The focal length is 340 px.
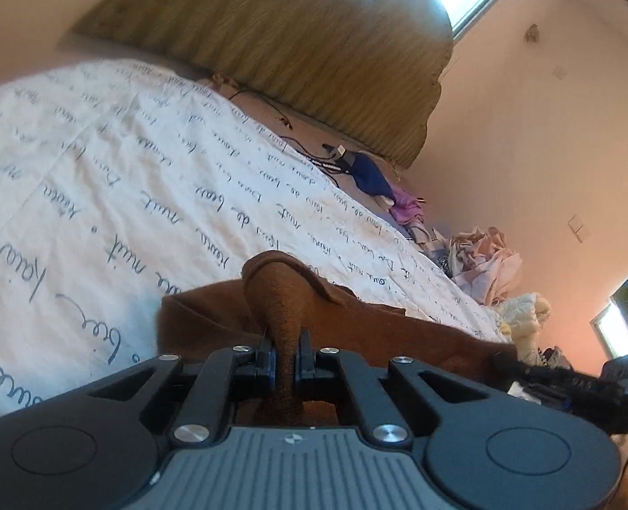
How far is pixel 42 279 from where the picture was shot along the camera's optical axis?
0.153 m

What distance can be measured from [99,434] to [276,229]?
1.138ft

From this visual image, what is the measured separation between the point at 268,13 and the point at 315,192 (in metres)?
0.624

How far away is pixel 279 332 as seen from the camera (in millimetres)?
130

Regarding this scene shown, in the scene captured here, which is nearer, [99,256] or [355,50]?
[99,256]

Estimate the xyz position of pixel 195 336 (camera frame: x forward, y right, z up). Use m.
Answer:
(0.201, -0.075, -0.052)

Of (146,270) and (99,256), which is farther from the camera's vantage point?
(146,270)

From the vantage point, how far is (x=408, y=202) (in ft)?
3.705

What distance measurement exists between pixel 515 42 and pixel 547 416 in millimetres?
2620

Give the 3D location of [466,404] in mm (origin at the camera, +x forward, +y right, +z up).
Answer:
(68, 36, -35)

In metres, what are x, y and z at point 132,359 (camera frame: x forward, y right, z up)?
(0.176, -0.108, -0.063)

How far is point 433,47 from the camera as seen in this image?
1.263 meters

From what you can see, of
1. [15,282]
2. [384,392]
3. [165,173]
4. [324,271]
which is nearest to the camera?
[384,392]

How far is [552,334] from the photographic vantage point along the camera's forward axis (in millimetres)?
1801

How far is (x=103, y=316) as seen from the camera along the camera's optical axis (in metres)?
0.175

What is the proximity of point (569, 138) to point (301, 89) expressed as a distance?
1868 mm

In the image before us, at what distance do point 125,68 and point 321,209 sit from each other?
0.392 m

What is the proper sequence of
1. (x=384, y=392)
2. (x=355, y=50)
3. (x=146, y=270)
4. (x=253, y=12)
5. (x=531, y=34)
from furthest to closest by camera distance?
(x=531, y=34) > (x=355, y=50) > (x=253, y=12) > (x=146, y=270) > (x=384, y=392)

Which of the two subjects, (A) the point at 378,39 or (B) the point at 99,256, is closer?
(B) the point at 99,256

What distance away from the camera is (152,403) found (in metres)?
0.067

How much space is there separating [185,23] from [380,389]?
88.2cm

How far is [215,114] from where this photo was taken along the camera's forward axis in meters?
0.453

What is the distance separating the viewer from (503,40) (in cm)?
162.7
